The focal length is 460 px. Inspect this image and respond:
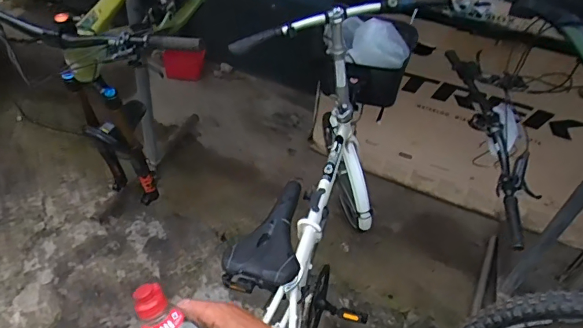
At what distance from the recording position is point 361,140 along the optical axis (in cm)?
210.0

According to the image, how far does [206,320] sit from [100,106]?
1082mm

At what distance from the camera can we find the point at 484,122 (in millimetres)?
1343

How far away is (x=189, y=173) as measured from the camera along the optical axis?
185.6cm

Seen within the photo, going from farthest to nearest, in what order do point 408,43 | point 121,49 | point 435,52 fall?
point 435,52 → point 408,43 → point 121,49

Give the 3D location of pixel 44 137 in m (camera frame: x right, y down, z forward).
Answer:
(-1.084, -0.114, 2.010)

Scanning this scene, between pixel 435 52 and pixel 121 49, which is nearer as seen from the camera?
pixel 121 49

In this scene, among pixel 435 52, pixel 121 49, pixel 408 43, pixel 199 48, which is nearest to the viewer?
pixel 121 49

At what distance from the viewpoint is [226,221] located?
183.9cm

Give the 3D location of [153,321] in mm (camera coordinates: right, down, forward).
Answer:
(-142, 162, 473)

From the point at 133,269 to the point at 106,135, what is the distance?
49.8cm

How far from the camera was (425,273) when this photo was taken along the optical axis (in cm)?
179.3

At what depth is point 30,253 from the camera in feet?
5.227

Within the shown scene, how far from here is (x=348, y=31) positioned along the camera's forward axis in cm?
155.8

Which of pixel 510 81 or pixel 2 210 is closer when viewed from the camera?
pixel 510 81

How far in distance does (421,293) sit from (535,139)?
88.9 centimetres

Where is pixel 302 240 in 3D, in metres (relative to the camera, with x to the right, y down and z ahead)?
(0.029, 0.209, 1.243)

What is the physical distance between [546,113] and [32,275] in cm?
206.4

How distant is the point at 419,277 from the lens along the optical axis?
1779mm

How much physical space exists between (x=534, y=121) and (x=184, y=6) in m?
1.517

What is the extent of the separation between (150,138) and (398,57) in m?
1.017

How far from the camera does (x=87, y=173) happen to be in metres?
1.916
